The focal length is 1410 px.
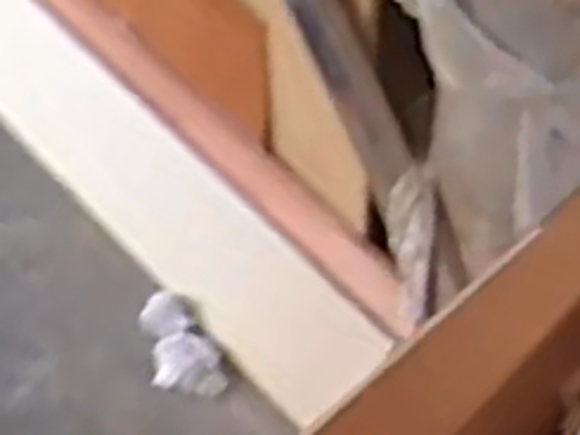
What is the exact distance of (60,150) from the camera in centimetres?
176.9

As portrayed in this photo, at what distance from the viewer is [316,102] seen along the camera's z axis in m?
1.49

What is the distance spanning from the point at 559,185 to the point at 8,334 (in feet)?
2.42

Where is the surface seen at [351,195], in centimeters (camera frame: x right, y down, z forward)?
(6.6, -2.4, 150.8)

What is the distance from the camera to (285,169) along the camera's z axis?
1.59 m

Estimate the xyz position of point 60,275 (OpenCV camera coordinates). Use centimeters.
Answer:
(-27.1, 6.8, 168.7)

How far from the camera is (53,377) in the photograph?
5.233 feet

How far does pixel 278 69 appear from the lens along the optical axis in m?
1.52

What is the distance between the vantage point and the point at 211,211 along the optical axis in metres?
1.64

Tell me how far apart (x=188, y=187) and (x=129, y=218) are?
3.83 inches

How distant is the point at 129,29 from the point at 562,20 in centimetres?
85.0

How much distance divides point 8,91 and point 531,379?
849mm

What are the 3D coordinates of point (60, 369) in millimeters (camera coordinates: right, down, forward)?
(-256, 170, 1601)

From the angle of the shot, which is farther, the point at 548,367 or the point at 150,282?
the point at 150,282

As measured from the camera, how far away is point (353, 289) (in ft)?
5.03

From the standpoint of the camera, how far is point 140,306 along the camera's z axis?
5.514ft

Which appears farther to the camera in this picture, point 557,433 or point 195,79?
point 195,79

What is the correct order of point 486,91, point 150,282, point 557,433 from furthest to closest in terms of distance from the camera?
1. point 150,282
2. point 557,433
3. point 486,91

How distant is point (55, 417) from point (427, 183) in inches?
21.70

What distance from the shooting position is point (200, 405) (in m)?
1.59

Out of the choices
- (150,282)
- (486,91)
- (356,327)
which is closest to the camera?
(486,91)

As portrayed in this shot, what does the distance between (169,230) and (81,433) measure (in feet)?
0.83
